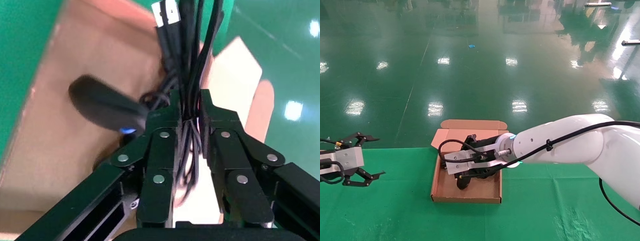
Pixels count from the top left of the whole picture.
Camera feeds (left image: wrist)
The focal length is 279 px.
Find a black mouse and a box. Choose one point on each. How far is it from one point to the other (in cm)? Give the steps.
Black mouse: pixel (105, 104), depth: about 28.4 cm
Box: pixel (56, 159), depth: about 30.0 cm
Offset across the image: about 8.3 cm
Depth offset = 30.0 - 28.4 = 1.6 cm
Total distance = sqrt(offset across the image^2 + depth offset^2) = sqrt(8.3^2 + 1.6^2) = 8.5 cm
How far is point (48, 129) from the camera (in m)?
0.294
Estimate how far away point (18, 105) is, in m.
0.277
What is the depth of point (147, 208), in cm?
7.9
